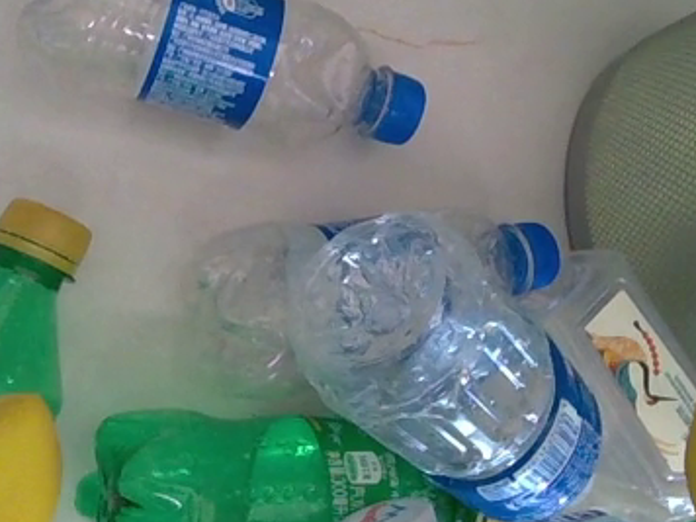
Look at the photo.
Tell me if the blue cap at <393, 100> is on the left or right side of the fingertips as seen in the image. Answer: right
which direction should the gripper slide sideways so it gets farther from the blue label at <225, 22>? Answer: right
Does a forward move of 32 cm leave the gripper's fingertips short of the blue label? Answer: No.
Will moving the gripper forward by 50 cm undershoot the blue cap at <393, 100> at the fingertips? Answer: No.
